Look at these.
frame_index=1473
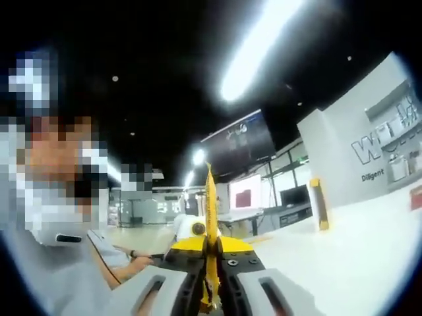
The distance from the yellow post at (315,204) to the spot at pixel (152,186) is 5.23 m.
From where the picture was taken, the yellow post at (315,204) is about 0.48 m away.
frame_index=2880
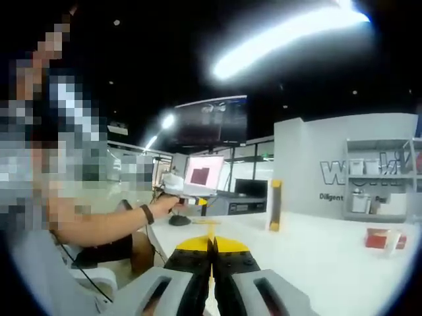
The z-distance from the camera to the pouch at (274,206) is 0.59 m.
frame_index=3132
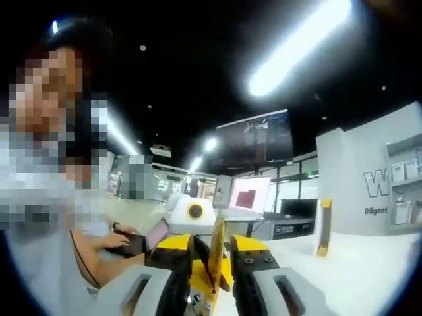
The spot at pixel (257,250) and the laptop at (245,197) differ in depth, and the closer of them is the spot at pixel (257,250).
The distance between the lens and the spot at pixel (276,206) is 4.25 m.
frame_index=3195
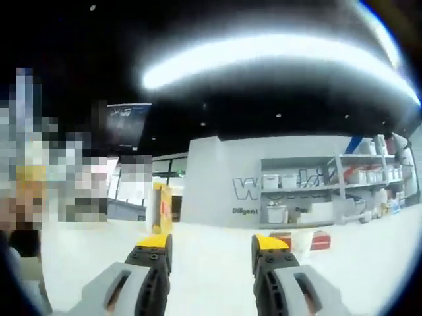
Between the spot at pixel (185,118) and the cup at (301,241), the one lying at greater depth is the spot at pixel (185,118).
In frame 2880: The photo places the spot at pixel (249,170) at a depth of 4.38 m.
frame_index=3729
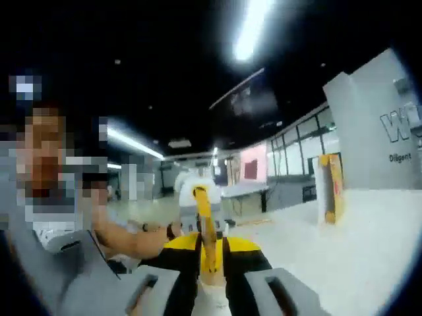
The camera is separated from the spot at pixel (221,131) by 0.99 m.
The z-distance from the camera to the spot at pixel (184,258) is 0.07 m.
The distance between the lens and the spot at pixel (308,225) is 0.39 m.
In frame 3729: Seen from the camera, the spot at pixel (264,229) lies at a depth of 0.46 m.
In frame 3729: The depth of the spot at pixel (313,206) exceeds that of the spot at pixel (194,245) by 0.47 m.
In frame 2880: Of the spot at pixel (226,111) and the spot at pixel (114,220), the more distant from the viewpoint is the spot at pixel (226,111).
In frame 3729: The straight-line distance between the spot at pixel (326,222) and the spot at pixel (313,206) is 0.25 m.
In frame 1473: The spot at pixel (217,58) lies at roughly 1.43 m from the camera.
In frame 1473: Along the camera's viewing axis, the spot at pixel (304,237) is 0.44 m out.
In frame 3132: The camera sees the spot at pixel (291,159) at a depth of 0.65 m.
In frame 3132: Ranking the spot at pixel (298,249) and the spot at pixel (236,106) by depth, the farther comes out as the spot at pixel (236,106).
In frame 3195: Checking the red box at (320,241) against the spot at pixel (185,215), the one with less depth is the red box at (320,241).
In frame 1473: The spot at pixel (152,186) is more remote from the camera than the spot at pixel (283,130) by 1.73 m.
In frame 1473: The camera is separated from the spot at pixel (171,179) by 5.11 m.
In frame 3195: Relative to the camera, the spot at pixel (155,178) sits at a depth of 4.43 m.
